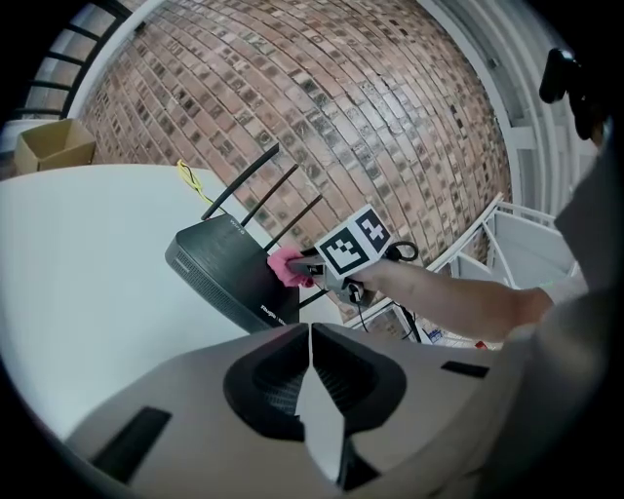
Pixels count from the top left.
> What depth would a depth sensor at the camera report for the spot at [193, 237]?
About 0.177 m.
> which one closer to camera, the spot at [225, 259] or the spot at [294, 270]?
The spot at [225, 259].
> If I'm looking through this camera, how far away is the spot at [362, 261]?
About 0.179 m.
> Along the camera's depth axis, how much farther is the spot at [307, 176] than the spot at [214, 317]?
About 0.312 m.
